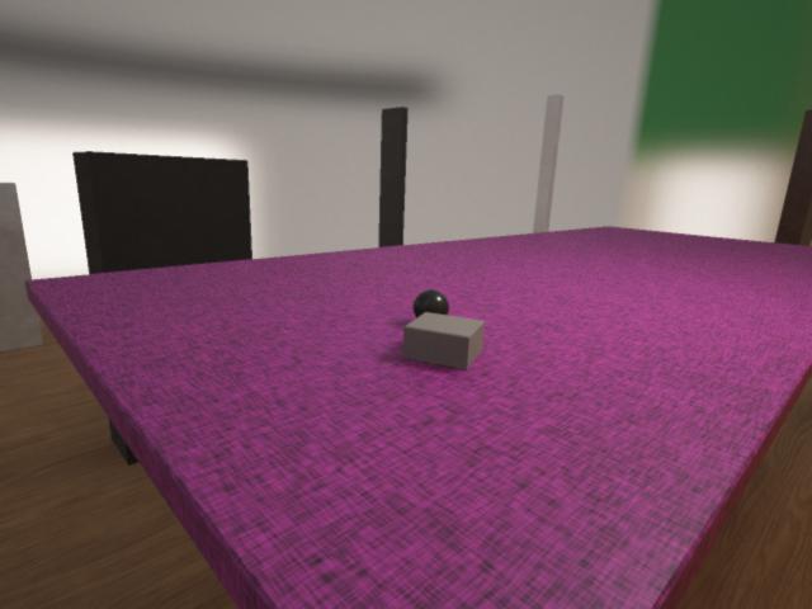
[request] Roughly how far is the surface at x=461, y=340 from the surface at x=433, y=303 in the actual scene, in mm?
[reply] 118 mm
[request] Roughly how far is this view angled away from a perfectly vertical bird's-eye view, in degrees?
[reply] 75°
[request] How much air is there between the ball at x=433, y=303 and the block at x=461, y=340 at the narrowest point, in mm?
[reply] 40 mm
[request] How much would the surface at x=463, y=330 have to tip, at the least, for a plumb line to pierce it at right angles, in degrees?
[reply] 2°
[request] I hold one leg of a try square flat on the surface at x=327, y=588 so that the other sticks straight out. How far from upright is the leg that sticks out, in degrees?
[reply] 0°
